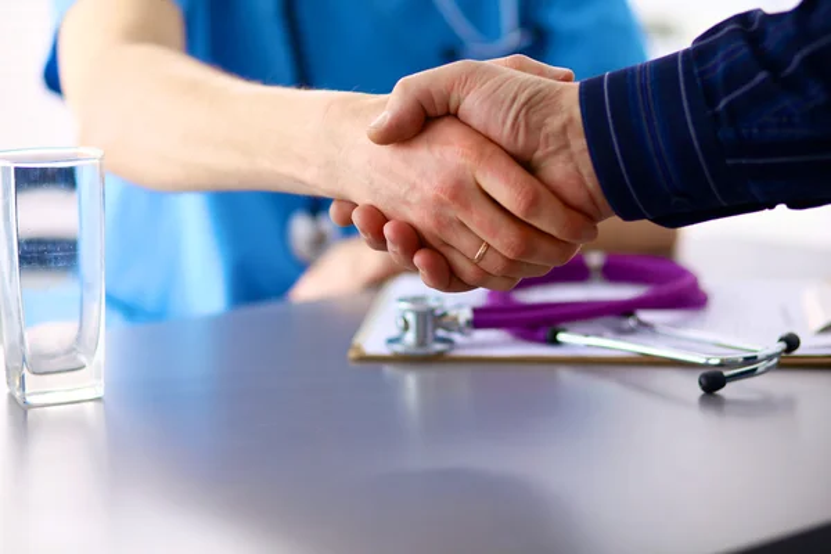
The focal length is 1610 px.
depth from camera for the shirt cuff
About 110.1 centimetres

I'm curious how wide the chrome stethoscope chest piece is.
About 4.2 centimetres

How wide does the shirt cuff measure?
About 12.2 centimetres

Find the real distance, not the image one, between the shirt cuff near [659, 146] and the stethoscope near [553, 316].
About 16.8 centimetres

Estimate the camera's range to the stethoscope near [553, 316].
About 120.1 centimetres

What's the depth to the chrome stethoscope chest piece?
About 116.5 centimetres

